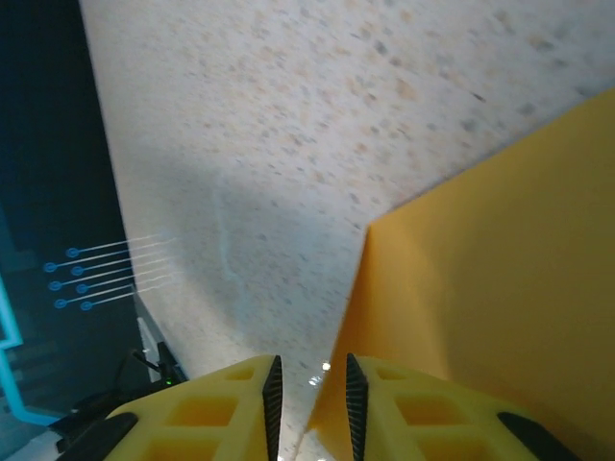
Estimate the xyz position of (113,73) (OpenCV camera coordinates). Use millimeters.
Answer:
(-244, -201, 466)

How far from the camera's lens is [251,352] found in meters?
0.273

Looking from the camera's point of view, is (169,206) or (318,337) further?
(169,206)

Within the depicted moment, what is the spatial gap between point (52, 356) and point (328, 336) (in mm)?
745

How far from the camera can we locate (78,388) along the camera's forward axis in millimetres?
746

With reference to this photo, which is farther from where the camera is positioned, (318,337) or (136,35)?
(136,35)

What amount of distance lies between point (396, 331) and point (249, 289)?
13.4 centimetres

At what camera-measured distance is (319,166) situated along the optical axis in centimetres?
15.8

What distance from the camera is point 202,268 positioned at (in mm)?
328

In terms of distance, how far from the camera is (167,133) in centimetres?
32.9

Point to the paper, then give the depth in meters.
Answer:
(480, 269), 0.100 meters

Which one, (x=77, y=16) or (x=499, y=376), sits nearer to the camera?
(x=499, y=376)

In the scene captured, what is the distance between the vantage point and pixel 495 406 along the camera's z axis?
6.4 centimetres

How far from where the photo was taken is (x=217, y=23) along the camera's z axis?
205mm

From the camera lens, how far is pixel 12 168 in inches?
23.74

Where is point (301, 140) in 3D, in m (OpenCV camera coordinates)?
(-0.003, -0.041, 0.164)

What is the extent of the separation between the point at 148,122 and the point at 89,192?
1.234ft

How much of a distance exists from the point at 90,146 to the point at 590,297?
29.16 inches
